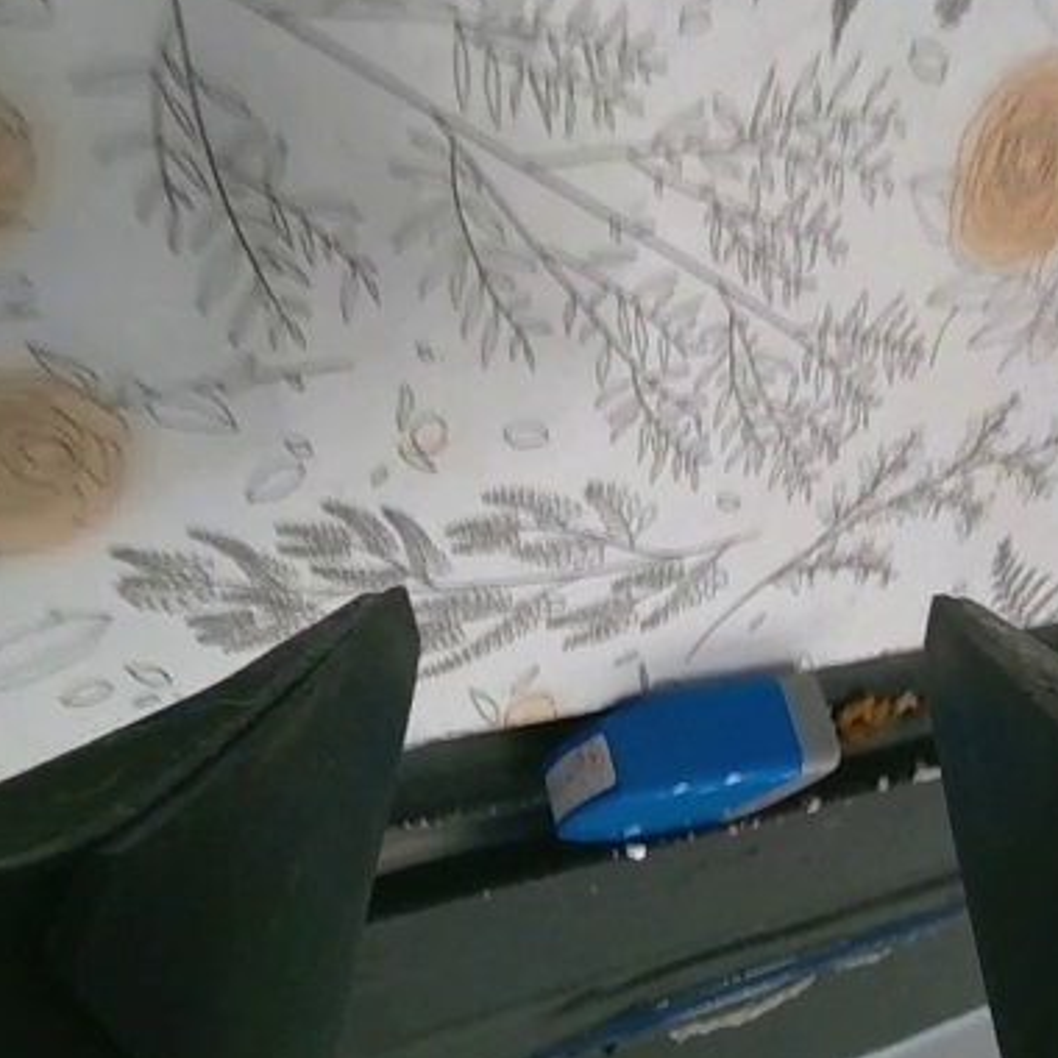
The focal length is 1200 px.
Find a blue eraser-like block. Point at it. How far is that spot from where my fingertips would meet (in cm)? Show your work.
Where the fingertips would meet: pixel (661, 615), depth ≈ 14.9 cm
Blue eraser-like block: pixel (711, 744), depth ≈ 23.6 cm
Ahead = object depth - fingertip depth = 23.6 - 14.9 = 8.7 cm
Right of the fingertips ≈ 0.8 cm
Down from the fingertips ≈ 3.7 cm
Straight-line distance = √(ahead² + right² + down²) = √(8.7² + 0.8² + 3.7²) = 9.5 cm
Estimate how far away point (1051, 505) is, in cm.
27.8
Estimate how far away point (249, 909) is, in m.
0.09
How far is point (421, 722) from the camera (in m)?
0.21
